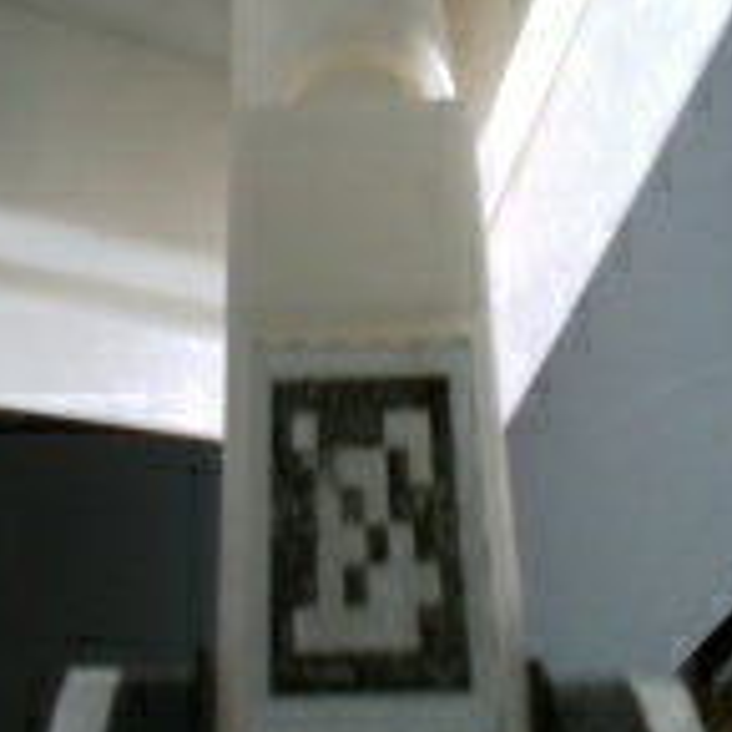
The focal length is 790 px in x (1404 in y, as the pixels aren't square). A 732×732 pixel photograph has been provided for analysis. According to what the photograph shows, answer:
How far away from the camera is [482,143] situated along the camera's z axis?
0.381ft

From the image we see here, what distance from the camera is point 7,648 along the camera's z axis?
244 mm

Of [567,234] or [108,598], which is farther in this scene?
[108,598]

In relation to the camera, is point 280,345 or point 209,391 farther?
point 209,391

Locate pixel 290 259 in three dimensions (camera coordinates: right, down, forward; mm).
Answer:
(-8, -6, 79)

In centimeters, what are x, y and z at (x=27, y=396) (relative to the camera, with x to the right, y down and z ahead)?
(-5.8, 0.3, 13.4)

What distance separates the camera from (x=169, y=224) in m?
0.124

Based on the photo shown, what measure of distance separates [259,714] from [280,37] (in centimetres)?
5.6

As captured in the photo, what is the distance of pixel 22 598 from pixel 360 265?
18.6 centimetres

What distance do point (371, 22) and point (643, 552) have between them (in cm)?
18.3

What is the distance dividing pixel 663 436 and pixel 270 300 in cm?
17.1

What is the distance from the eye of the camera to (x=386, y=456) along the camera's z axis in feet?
0.244

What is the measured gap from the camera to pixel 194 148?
0.429 feet

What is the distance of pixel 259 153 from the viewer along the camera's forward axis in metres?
0.081

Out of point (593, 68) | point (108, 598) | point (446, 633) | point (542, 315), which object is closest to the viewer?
point (446, 633)

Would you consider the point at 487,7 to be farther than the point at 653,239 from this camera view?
No

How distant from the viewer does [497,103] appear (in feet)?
0.370

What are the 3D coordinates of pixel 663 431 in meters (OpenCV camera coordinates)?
(0.080, 0.010, 0.222)

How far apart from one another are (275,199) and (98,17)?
0.215 ft

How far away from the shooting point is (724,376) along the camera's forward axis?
211mm

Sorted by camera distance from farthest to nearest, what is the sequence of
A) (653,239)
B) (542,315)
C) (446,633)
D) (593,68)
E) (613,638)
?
(613,638)
(653,239)
(542,315)
(593,68)
(446,633)

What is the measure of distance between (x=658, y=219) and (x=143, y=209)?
4.43 inches

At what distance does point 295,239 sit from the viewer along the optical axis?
79 millimetres
